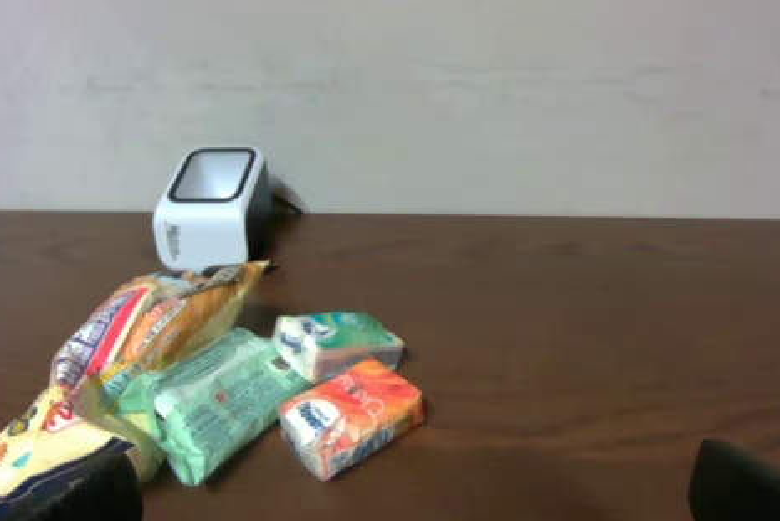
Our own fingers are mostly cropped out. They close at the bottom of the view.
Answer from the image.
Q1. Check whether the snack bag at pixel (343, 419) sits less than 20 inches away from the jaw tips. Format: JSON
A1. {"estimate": true}

